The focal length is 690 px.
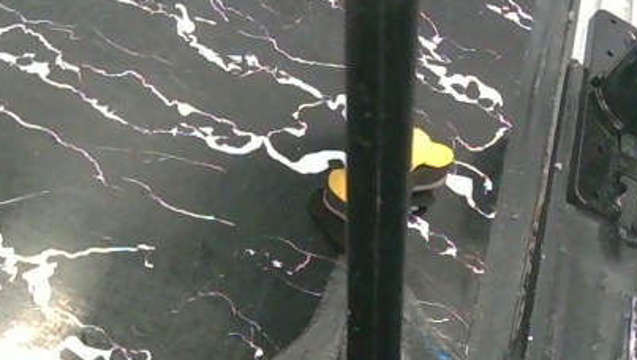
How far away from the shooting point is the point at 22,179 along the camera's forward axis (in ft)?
1.01

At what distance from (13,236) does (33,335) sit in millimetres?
44

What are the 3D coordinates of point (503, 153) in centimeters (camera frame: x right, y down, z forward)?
(11.4, -1.6, 41.3)

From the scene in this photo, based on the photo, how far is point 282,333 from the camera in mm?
305

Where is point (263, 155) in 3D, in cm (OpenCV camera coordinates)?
(-2.7, -1.2, 35.4)

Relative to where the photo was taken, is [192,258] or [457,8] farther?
[457,8]

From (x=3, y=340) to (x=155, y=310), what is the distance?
2.26 inches

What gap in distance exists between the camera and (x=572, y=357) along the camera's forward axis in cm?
35.0

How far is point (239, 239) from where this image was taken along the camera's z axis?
1.063 feet

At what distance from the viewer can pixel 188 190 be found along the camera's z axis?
0.33 meters

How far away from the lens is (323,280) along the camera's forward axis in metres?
0.33

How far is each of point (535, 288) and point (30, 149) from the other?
26.3 centimetres

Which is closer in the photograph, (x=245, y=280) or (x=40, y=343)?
(x=40, y=343)

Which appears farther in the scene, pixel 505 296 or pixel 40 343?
pixel 505 296

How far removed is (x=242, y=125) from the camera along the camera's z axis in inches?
14.15

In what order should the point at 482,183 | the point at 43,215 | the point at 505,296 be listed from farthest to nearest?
the point at 482,183 → the point at 505,296 → the point at 43,215

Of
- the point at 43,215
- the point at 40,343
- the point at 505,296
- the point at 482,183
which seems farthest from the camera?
the point at 482,183

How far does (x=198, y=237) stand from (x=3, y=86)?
113 millimetres

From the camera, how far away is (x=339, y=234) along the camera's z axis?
1.115ft

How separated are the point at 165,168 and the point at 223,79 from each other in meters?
0.07

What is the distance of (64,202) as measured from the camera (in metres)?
0.31

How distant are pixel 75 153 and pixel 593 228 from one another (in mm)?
294

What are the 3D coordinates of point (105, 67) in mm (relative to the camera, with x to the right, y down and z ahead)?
(-104, -55, 352)
